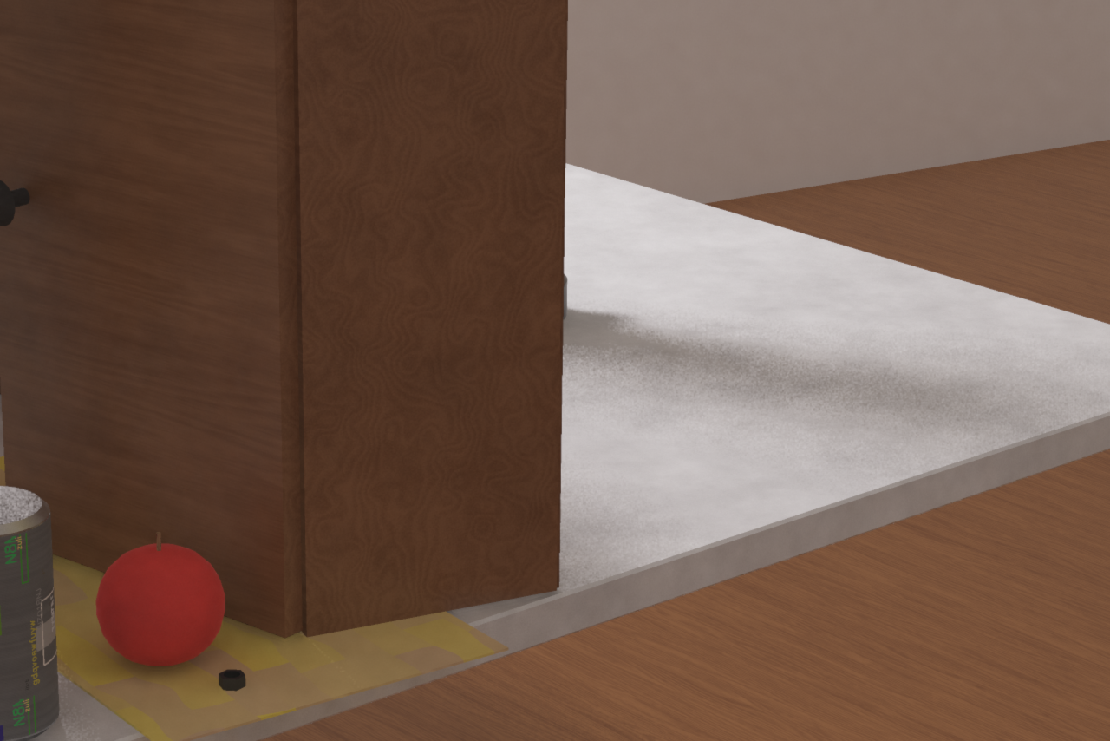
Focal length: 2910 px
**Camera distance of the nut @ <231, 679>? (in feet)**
approx. 5.1 feet

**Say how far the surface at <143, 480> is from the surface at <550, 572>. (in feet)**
approx. 0.8 feet

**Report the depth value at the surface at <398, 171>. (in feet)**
approx. 5.2 feet

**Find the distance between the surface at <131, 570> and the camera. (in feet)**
approx. 5.1 feet

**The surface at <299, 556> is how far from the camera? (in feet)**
approx. 5.3 feet

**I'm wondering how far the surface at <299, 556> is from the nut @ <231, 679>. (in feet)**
approx. 0.3 feet

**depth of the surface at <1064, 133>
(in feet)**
approx. 20.4 feet

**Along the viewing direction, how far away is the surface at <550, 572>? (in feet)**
approx. 5.6 feet

